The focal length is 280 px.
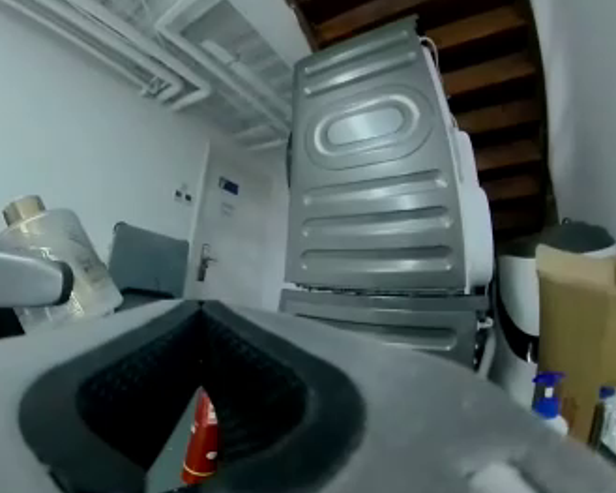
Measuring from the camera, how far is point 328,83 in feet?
2.932

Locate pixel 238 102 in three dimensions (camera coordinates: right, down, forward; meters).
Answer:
(-0.604, -1.359, 2.408)

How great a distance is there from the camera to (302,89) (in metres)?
0.941

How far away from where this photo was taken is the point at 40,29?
0.952m

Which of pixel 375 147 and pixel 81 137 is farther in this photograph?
pixel 81 137

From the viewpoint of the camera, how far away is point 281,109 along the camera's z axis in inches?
87.84

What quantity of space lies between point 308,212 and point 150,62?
1760 millimetres

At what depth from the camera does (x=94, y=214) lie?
1566mm

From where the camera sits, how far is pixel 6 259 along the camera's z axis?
3.53 inches

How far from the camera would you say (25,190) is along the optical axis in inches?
44.39

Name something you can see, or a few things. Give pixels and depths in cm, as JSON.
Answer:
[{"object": "bottle", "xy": [55, 248], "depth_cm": 12.3}]

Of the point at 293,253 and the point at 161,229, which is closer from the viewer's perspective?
the point at 293,253

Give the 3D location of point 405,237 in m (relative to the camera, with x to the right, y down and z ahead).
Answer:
(0.241, -0.017, 0.744)

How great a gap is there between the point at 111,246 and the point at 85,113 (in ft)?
3.276

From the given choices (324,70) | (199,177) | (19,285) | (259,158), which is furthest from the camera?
(259,158)

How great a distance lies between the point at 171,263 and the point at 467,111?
7.424 feet

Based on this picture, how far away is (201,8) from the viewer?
1.204m

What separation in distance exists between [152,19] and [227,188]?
1729 millimetres
